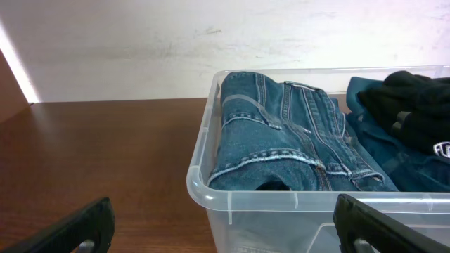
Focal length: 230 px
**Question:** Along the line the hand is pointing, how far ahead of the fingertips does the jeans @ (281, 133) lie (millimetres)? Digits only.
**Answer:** 120

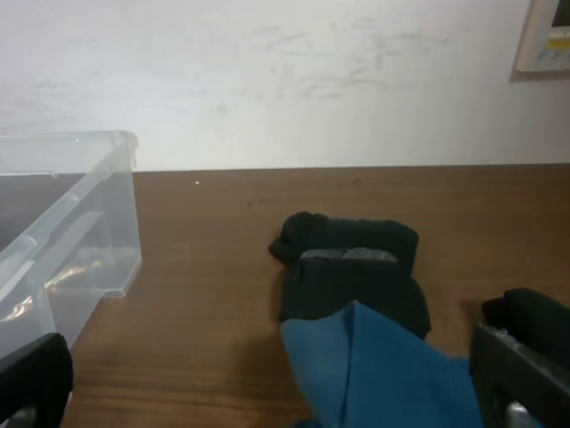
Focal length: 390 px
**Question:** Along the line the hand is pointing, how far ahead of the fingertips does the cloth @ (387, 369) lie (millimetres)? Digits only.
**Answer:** 80

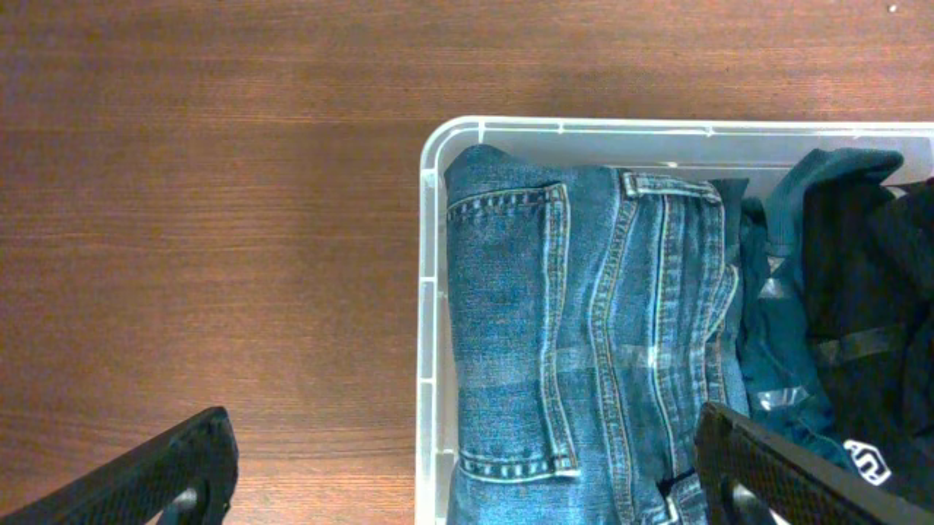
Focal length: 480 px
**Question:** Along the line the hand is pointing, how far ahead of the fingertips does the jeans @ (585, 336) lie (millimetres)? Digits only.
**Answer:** 152

